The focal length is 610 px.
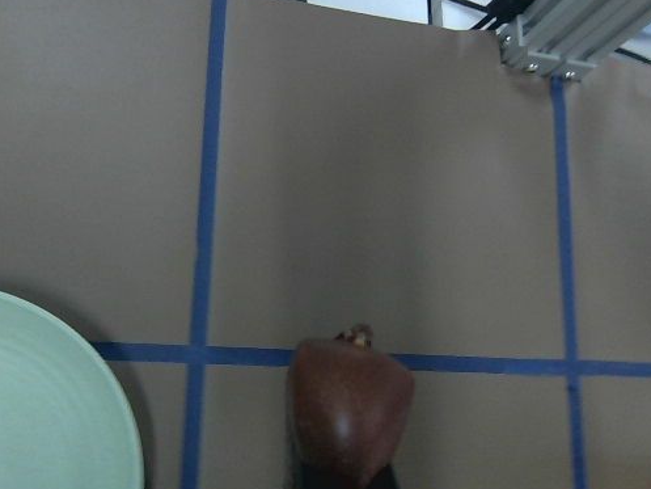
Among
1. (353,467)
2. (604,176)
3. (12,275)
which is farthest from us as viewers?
(604,176)

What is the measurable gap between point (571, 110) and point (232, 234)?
0.891ft

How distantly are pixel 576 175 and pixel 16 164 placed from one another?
1.213ft

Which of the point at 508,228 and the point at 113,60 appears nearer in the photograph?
the point at 113,60

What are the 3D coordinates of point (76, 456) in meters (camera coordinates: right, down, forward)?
(-0.125, 0.107, 0.297)

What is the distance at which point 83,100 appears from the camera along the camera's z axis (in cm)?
34.9

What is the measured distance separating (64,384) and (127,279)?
0.211 ft

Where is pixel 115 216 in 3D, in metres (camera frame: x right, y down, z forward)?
(-0.119, -0.016, 0.338)

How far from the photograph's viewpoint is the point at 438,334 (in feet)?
1.251

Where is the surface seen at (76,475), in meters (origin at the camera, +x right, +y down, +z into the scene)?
(-0.125, 0.116, 0.296)

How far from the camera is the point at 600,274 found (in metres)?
0.430

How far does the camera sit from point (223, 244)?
353 millimetres

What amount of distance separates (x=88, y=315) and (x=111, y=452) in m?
0.074

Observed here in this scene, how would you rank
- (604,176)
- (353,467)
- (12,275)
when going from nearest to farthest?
(353,467), (12,275), (604,176)

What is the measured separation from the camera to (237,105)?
0.378 metres

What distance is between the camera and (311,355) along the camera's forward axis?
0.163 m

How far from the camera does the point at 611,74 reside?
1.562 feet

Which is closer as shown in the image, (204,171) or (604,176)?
(204,171)

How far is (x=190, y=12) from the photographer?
384 mm

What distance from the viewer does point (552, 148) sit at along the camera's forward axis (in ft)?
1.452

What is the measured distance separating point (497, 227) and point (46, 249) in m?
0.282

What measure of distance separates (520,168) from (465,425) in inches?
7.11
